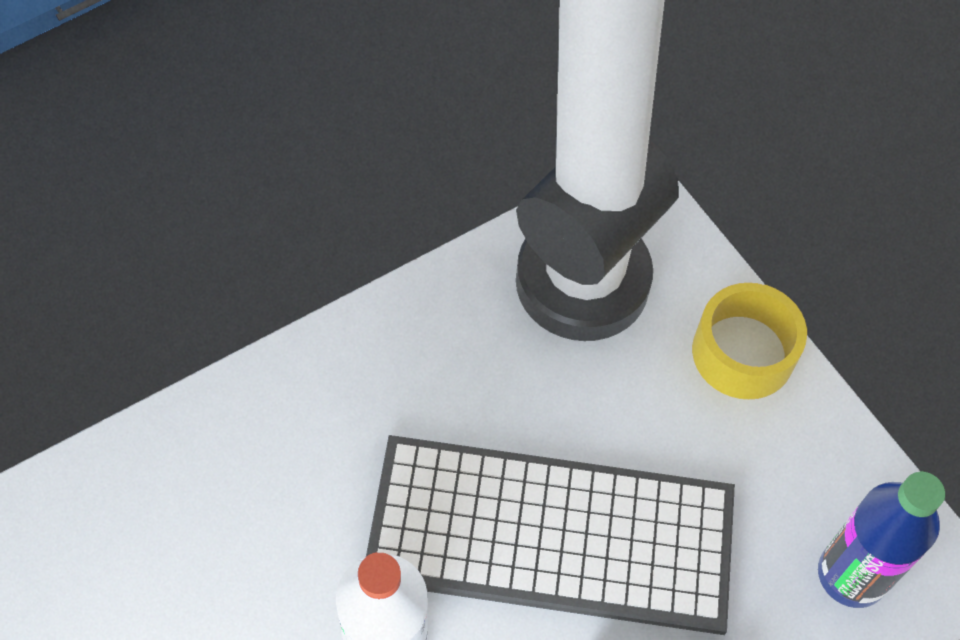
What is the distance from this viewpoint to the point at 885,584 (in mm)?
1079

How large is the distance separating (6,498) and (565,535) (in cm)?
47.3

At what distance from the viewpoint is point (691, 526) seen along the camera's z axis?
1.149m

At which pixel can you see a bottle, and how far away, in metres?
(382, 600), 0.956 metres

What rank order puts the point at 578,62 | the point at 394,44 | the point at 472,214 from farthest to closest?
the point at 394,44, the point at 472,214, the point at 578,62

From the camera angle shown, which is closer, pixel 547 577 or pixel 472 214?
pixel 547 577

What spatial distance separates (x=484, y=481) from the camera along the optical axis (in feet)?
3.802

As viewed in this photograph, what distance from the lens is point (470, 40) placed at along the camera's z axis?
7.406 ft

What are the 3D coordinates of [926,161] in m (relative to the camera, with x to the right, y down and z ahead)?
(0.710, -0.252, 2.170)

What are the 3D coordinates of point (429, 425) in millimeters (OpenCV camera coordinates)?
(-44, 93, 1201)

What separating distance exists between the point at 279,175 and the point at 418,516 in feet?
3.543

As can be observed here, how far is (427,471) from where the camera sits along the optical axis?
1162 mm

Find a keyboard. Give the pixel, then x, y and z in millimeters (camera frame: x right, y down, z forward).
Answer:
[558, 533], at (66, 178, 1139)

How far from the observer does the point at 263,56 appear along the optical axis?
7.306 ft

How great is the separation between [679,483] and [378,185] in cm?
106.0

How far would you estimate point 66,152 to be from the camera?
6.966 ft

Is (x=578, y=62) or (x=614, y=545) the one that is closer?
(x=578, y=62)

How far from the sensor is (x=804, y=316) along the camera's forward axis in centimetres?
202.6

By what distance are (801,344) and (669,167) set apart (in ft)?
0.666
